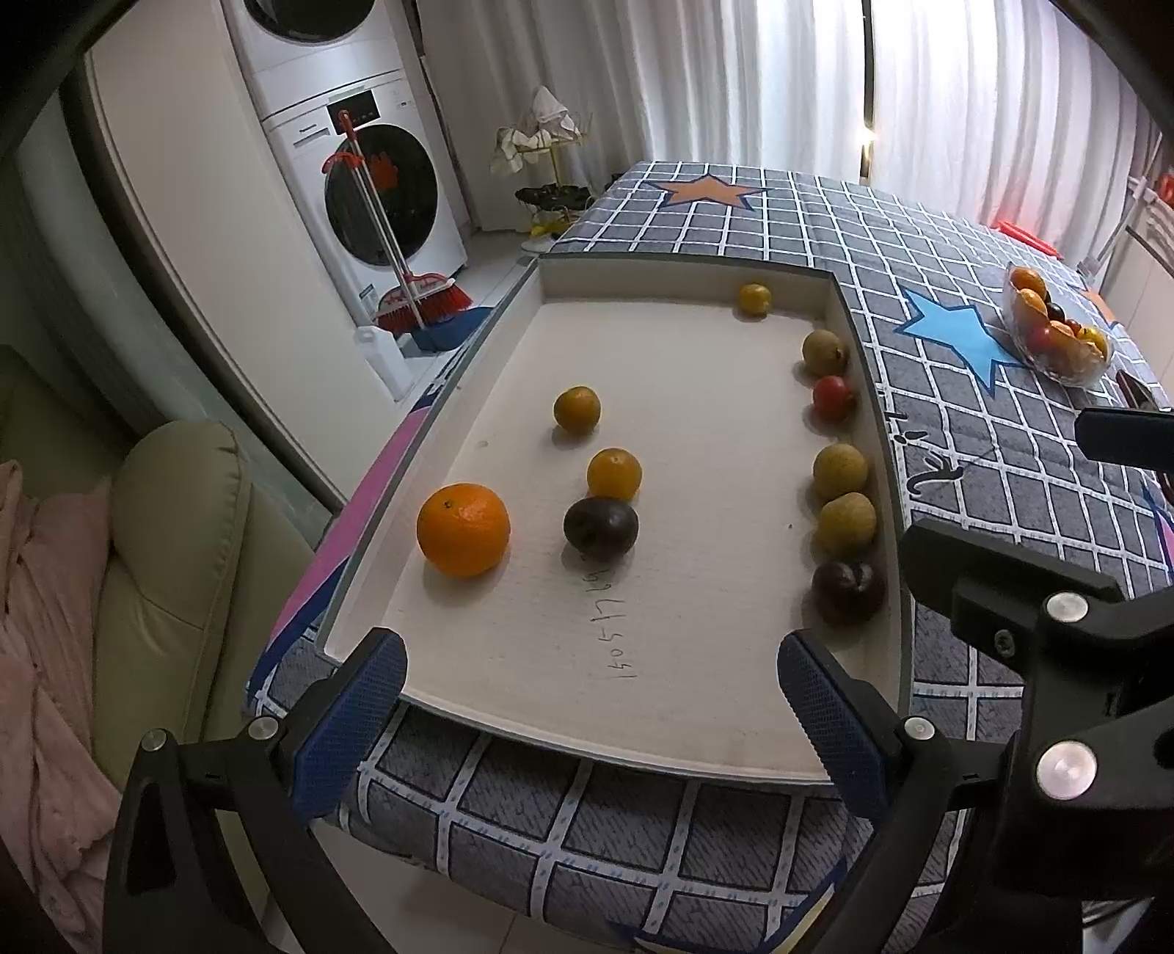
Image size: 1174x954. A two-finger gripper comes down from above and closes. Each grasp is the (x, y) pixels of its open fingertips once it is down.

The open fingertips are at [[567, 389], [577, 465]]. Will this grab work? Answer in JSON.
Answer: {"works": true}

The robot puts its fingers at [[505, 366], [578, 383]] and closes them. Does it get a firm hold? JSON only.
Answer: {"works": false, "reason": "misses"}

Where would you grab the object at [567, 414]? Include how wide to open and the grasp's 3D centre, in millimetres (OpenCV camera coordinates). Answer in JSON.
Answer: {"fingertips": [[538, 410], [628, 434]], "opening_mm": 51, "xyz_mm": [-5, -40, 224]}

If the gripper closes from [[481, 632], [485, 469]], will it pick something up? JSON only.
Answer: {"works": true}

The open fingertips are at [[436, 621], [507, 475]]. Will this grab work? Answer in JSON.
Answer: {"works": true}

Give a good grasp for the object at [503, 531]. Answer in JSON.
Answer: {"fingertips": [[418, 584], [531, 503]]}

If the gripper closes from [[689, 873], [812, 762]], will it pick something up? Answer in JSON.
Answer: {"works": false, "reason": "slips"}

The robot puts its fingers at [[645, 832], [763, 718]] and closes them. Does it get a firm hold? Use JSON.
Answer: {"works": true}

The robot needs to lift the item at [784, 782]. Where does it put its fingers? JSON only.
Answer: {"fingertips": [[605, 797], [621, 725]]}

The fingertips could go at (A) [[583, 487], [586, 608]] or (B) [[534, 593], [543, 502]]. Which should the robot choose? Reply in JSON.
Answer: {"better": "A", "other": "misses"}

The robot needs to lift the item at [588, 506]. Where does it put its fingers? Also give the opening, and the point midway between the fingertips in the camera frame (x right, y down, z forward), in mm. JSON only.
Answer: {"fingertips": [[588, 605], [610, 484]], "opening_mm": 57, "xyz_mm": [4, 16, 184]}

